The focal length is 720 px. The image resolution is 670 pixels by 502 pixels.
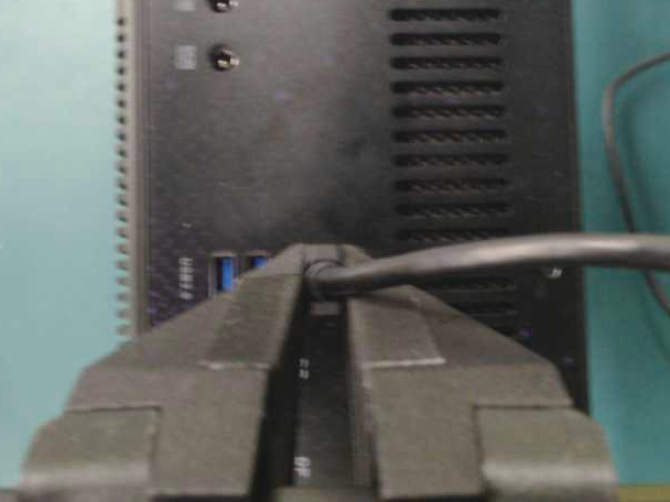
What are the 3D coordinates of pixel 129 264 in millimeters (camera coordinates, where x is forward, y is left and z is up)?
(175, 50, -3)

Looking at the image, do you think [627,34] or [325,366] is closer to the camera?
[325,366]

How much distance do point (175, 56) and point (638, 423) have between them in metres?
0.302

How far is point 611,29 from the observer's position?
1.226 feet

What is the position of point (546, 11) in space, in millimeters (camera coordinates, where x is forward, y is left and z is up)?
(183, -54, 61)

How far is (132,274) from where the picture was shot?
17.4cm

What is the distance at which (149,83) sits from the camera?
17.4cm

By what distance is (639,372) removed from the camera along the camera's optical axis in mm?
365

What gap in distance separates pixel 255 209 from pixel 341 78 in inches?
1.53

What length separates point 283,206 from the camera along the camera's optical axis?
17.6cm

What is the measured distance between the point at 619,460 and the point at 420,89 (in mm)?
265

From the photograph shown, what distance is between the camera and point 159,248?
174 mm

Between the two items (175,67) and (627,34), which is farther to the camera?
(627,34)

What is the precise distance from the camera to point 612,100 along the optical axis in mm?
370

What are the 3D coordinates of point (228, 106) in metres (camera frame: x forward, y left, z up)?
(0.176, 0.026, 0.035)

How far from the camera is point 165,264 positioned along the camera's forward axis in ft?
0.571

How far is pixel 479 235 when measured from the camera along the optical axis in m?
0.182

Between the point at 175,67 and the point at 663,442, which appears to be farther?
the point at 663,442

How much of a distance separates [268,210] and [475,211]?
0.171 ft

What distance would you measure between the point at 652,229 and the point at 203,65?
0.283m

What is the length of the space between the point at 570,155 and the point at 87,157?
0.250 meters
